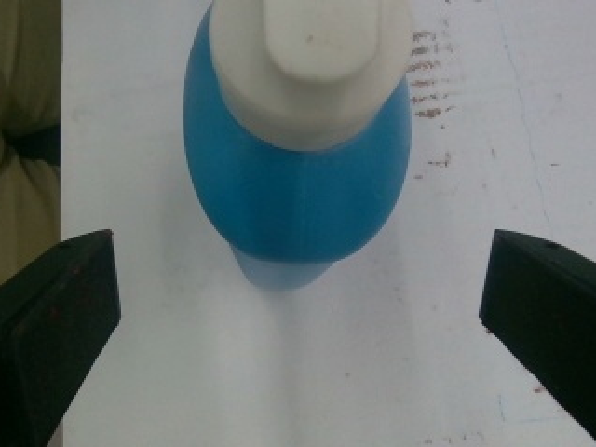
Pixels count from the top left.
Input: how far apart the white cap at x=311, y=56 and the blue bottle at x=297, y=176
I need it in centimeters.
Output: 2.8 centimeters
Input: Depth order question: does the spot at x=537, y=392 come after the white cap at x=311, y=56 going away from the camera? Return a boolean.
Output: true
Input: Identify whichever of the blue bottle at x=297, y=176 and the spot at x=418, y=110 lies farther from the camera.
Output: the spot at x=418, y=110
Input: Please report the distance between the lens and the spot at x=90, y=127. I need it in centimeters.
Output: 25.0 centimeters
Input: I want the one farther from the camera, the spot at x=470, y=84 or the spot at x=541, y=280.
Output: the spot at x=470, y=84
